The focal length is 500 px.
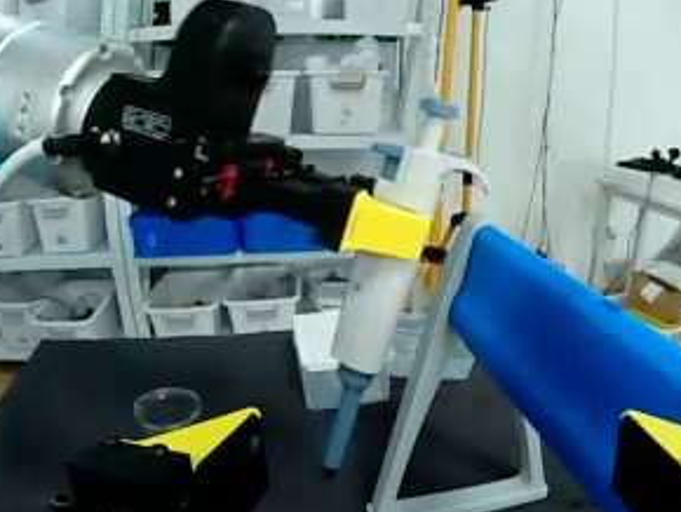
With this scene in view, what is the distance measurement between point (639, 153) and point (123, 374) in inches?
114.69

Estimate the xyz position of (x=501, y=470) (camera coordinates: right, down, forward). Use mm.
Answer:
(153, 218, 445)

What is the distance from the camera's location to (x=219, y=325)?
1.976m

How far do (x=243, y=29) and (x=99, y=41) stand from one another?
0.094 meters

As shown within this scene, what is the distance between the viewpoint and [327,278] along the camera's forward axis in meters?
2.302

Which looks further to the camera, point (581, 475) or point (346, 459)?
point (346, 459)

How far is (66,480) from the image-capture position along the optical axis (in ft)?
1.398

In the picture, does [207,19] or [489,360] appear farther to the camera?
[489,360]

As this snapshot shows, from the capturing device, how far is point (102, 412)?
1.792ft

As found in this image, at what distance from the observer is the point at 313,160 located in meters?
2.317

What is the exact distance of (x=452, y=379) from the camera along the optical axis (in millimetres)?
589

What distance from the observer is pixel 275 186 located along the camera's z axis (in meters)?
0.223

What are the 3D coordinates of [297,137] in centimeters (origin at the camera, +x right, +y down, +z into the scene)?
(-16.2, -41.5, 172.1)

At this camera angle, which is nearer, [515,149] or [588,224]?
[515,149]

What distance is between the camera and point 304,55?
201.3cm

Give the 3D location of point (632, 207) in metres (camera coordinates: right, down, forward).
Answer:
(1.728, -0.288, 2.578)

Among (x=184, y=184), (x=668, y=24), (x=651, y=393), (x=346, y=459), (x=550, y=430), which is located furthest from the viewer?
(x=668, y=24)

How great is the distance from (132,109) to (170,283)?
2.008 metres

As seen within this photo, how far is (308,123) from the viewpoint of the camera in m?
1.782

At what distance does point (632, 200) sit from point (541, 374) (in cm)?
219.6

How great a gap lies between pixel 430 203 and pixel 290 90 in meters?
1.512

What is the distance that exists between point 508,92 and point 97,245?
2.068 metres

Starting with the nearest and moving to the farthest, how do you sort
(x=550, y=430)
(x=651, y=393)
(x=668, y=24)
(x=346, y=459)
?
(x=651, y=393) → (x=550, y=430) → (x=346, y=459) → (x=668, y=24)
